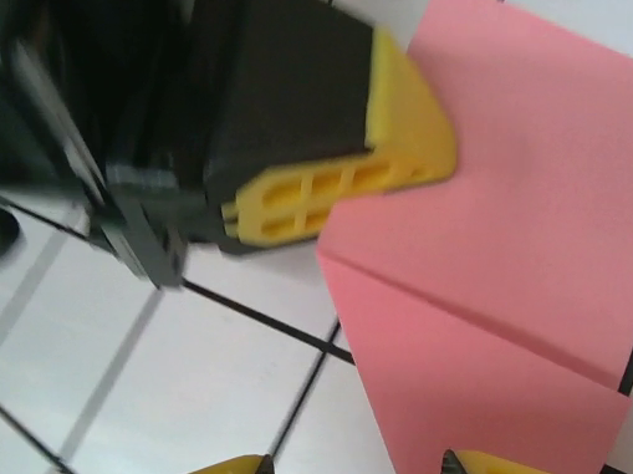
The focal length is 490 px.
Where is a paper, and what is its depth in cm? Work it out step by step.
Pixel: (535, 243)
Opposite edges: (323, 233), (627, 362)
Span in the image = sqrt((627 - 323)^2 + (362 - 233)^2) = 330 px
Real span: about 9.4 cm
Distance = focal length * real span / span in the image = 490 * 9.4 / 330 = 14.0 cm
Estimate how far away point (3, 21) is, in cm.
7.5
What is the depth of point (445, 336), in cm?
13.1
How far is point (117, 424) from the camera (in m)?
0.221
